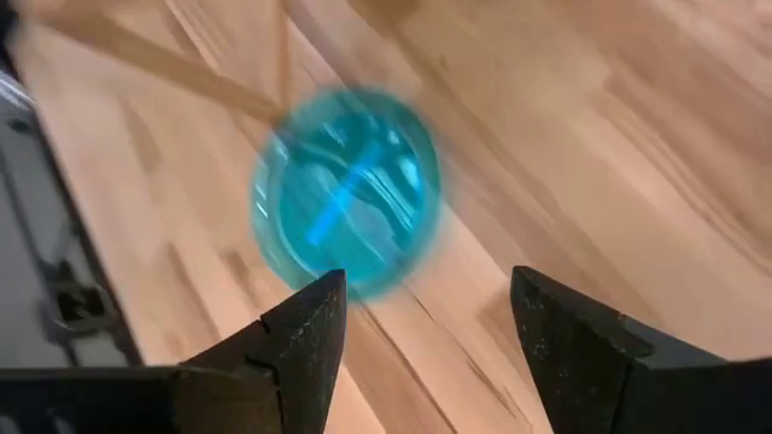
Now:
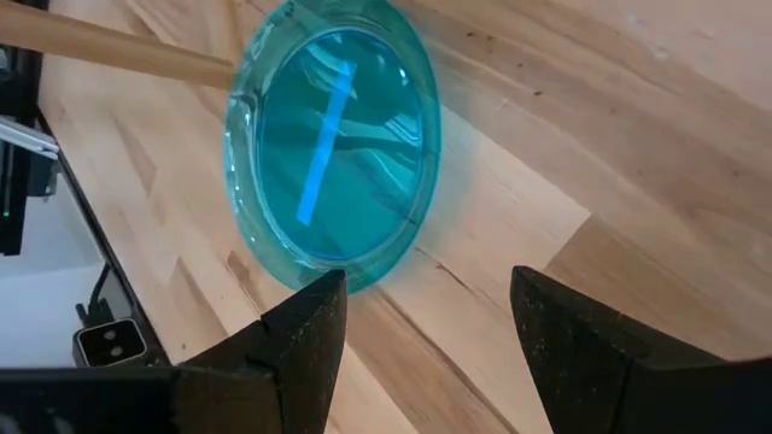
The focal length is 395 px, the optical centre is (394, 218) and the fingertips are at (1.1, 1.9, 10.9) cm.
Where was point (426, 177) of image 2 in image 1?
[418, 240]
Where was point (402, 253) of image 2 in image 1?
[390, 285]
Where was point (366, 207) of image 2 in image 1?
[368, 247]
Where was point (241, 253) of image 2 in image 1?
[244, 253]
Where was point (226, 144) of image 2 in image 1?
[261, 172]
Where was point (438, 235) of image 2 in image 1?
[419, 278]
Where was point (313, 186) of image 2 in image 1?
[326, 220]
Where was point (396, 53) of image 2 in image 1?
[413, 150]
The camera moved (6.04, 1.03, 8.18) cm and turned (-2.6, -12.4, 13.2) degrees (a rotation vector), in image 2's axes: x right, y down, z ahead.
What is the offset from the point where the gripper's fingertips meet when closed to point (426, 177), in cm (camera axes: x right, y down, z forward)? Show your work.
Same point in image 1: (418, 240)
Lens distortion: small
Without the rotation = (418, 240) rotated by (2.6, 12.4, -13.2) degrees = (508, 206)
Disparity in x = 508 - 426 = 82 px
Pixels from centre = 508 - 394 = 114 px
Depth = (focal length × move right - pixels from centre × move ahead) / disparity = (395 × 6.04 - 114 × 8.18) / 82 = (2385.8 - 932.52) / 82 = 1453.28 / 82 = 17.7 cm
Right of the camera = (x - centre x) × depth / focal length = (426 - 394) × 17.7 / 395 = 1.4 cm
Down from the camera = (y - centre y) × depth / focal length = (177 - 218) × 17.7 / 395 = -1.8 cm
Offset = (right, down, depth) - fingertips = (1.4, -1.8, 17.7) - (1.1, 1.9, 10.9) = (0.3, -3.7, 6.8) cm
Between the fingers? no
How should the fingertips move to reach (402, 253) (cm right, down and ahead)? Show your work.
Same point in image 1: (390, 285)
Lens distortion: small
Without the rotation = (390, 285) rotated by (2.6, 12.4, -13.2) degrees = (489, 257)
Disparity in x = 489 - 402 = 87 px
Pixels from centre = 489 - 394 = 95 px
Depth = (focal length × move right - pixels from centre × move ahead) / disparity = (395 × 6.04 - 95 × 8.18) / 87 = (2385.8 - 777.1) / 87 = 1608.7 / 87 = 18.5 cm
Right of the camera = (x - centre x) × depth / focal length = (402 - 394) × 18.5 / 395 = 0.4 cm
Down from the camera = (y - centre y) × depth / focal length = (253 - 218) × 18.5 / 395 = 1.6 cm
Offset = (right, down, depth) - fingertips = (0.4, 1.6, 18.5) - (1.1, 1.9, 10.9) = (-0.7, -0.3, 7.6) cm
Between the fingers? no
